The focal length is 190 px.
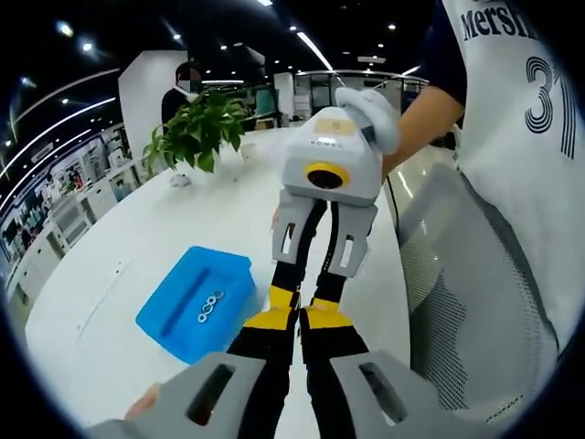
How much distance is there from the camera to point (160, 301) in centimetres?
21.8

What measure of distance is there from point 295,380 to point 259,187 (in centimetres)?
52.5

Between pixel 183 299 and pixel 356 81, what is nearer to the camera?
pixel 183 299

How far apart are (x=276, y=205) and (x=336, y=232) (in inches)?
13.37

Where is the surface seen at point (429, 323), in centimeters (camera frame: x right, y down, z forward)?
(20.0, 15.4, 20.7)

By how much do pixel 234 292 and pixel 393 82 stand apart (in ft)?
22.92

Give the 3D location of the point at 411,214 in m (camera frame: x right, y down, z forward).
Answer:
(0.233, -0.012, 0.338)

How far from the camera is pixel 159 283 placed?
0.960 feet

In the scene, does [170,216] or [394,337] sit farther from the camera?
[170,216]

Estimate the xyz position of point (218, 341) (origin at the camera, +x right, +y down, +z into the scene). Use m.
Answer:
(-0.096, 0.150, 0.190)

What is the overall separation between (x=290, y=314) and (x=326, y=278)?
0.172ft

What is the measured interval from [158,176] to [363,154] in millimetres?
1194

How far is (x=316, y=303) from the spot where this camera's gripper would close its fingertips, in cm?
3.3

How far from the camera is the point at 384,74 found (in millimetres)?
4410

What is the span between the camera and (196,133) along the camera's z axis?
461 millimetres

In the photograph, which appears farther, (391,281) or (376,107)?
(391,281)

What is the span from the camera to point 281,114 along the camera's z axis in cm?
172.6

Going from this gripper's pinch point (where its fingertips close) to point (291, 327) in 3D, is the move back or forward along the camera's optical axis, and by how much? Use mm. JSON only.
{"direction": "back", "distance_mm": 25}

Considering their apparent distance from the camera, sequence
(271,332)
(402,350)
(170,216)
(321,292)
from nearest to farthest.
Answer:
1. (271,332)
2. (321,292)
3. (402,350)
4. (170,216)

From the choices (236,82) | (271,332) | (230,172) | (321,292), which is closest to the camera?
(271,332)

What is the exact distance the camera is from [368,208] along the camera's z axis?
0.507 feet

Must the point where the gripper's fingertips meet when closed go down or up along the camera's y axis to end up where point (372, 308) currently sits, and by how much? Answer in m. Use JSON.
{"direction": "down", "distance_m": 0.064}

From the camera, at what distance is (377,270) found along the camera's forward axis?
0.29 metres

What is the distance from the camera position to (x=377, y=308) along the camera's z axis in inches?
9.07

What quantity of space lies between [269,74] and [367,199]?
2.16 m

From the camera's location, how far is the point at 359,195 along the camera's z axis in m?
0.13

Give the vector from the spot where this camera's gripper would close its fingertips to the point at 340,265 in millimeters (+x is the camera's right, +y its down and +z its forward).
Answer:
(32, -22, 34)
